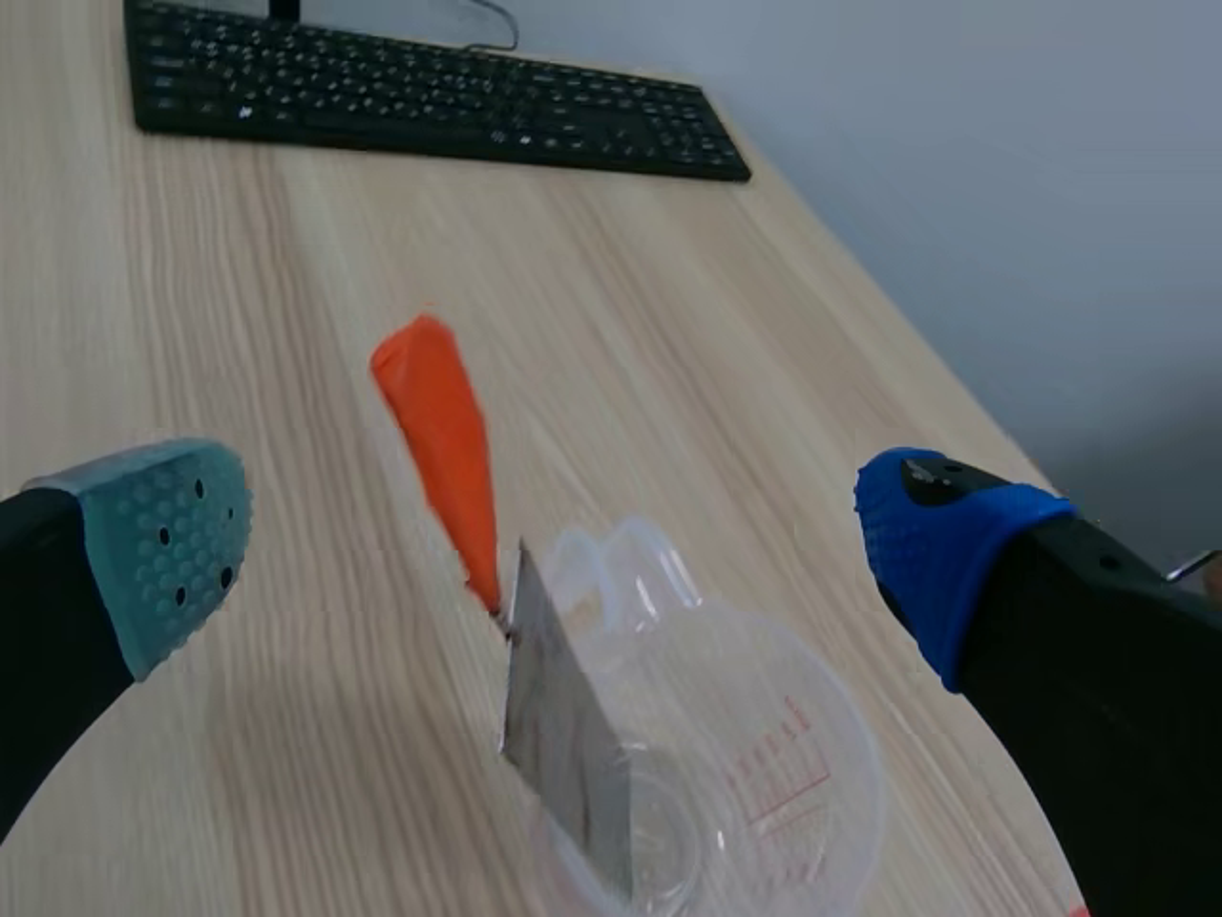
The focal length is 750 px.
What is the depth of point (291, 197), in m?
0.40
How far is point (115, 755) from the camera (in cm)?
21.8
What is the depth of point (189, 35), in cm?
43.0
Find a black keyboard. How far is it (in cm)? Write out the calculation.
Pixel: (421, 94)
Edges: (127, 62), (715, 111)
Apparent size = sqrt((715 - 127)**2 + (111 - 62)**2) = 590 px
Physical size ~ 41.0 cm
Distance from the camera = focal length * physical size / apparent size = 750 * 41.0 / 590 = 52.1 cm
